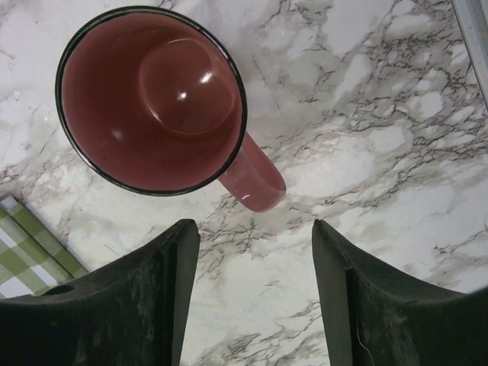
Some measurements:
[request] Scanning sideways across the image, starting from which edge, left or right, would the mug @ (150, 91) turn up later?
A) left
B) right
[reply] B
[request] Sliding the cloth @ (6, 261) straight sideways out of the frame, which way is the shorter trip, left or right?
A) left
B) right
[reply] A
[request] If the picture stays fixed, which way must the frame move to put the cloth @ (6, 261) in the centre, right or left?
A) right
B) left
[reply] B
[request] To put the mug @ (150, 91) dead centre, is aiming the camera a bit more to the right the correct fix?
A) no
B) yes
[reply] A
